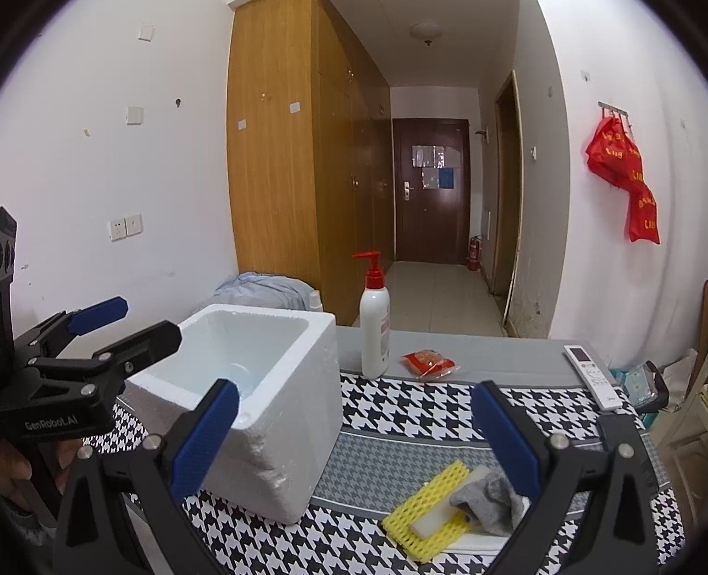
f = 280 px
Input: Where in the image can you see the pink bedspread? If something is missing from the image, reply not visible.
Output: not visible
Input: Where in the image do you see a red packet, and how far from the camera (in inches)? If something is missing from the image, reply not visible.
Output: (430, 363), 16.7 inches
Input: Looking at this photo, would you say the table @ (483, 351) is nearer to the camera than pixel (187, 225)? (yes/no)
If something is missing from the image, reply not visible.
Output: yes
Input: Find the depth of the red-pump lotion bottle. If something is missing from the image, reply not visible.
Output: 15.9 inches
